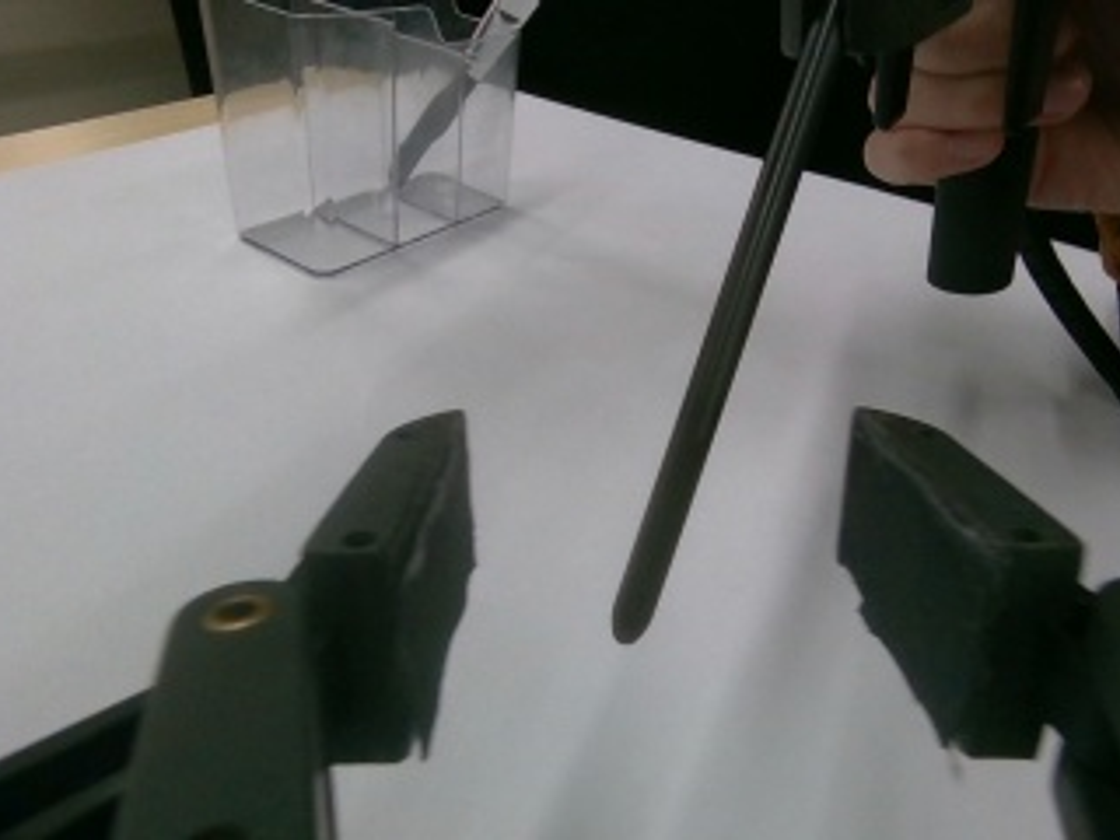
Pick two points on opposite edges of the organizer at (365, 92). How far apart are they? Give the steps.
Physical span: about 13.0 cm
Edges: (222, 136), (509, 136)
Apparent span = 509 - 222 = 287 px
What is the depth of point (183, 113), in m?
0.510
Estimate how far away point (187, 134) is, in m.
0.415
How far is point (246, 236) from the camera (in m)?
0.329
